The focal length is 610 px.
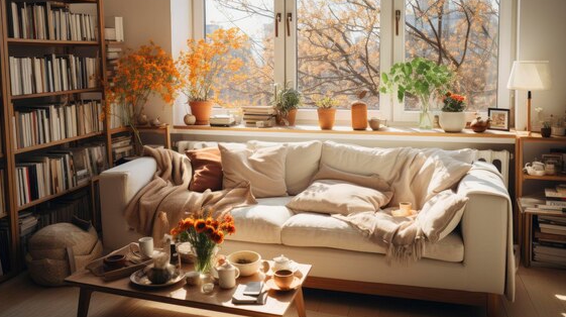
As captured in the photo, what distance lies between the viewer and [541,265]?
413cm

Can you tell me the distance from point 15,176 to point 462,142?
312cm

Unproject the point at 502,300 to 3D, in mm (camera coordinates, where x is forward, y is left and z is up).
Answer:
(3597, -1288, -830)

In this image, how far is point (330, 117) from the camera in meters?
4.76

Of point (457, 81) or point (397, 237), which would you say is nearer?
point (397, 237)

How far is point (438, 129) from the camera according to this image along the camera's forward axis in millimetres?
4635

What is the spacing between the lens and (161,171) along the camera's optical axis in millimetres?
4424

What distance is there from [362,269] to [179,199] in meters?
1.33

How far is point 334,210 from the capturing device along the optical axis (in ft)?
12.4

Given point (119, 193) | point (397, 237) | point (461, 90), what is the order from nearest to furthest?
1. point (397, 237)
2. point (119, 193)
3. point (461, 90)

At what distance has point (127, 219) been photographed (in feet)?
13.1

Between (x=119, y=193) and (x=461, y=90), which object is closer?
(x=119, y=193)

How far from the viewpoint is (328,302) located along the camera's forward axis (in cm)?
359

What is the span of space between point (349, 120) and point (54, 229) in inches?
95.0

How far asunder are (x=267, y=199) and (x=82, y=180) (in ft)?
4.90

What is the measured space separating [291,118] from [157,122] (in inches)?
43.7

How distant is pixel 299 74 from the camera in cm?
515

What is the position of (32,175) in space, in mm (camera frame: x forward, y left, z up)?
(4144, 1708, -114)

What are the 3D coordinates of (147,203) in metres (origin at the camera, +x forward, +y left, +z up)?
(4.00, 0.89, -0.29)

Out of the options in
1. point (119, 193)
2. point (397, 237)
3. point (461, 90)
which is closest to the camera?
point (397, 237)

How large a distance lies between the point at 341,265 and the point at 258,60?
2303 mm

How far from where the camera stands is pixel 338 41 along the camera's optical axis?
498 cm

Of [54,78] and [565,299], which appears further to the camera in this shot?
[54,78]
